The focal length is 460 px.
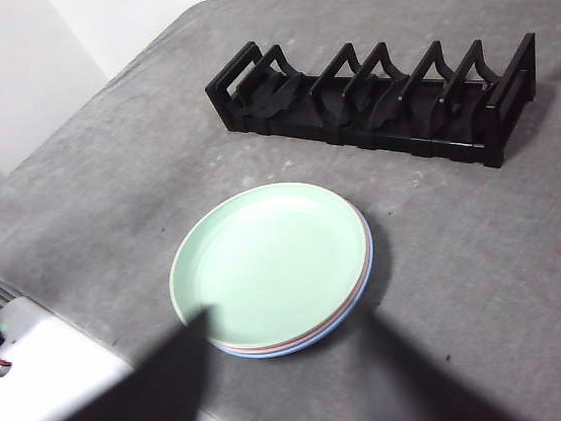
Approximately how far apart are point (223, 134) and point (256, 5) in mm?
443

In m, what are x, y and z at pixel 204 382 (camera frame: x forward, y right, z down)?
(0.100, -0.017, 0.038)

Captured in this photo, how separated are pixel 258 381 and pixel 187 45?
2.622ft

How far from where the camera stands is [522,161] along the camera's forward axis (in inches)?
18.16

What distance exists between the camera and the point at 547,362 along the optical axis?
33.6cm

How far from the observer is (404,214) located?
47.5cm

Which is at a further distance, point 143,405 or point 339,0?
point 339,0

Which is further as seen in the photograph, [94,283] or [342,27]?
[342,27]

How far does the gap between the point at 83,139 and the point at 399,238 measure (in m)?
0.674

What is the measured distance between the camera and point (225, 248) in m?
0.514

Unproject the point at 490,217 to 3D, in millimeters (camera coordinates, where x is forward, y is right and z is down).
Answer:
(433, 198, 7)

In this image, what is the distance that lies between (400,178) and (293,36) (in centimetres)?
44.5

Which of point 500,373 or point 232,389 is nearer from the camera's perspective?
point 500,373

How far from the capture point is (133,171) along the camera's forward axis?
2.413 feet

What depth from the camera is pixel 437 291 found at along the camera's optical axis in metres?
0.405

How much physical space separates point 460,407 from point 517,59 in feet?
1.509

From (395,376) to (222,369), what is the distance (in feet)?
1.247

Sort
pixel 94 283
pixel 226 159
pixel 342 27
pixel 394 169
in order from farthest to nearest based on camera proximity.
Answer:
pixel 342 27
pixel 226 159
pixel 94 283
pixel 394 169

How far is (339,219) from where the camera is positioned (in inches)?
18.66

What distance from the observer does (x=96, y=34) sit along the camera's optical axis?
1.551 meters

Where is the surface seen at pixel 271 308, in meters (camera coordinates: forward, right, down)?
(0.446, -0.009, 0.096)

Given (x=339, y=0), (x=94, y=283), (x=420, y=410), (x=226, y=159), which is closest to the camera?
(x=420, y=410)

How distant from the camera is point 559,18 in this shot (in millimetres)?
585
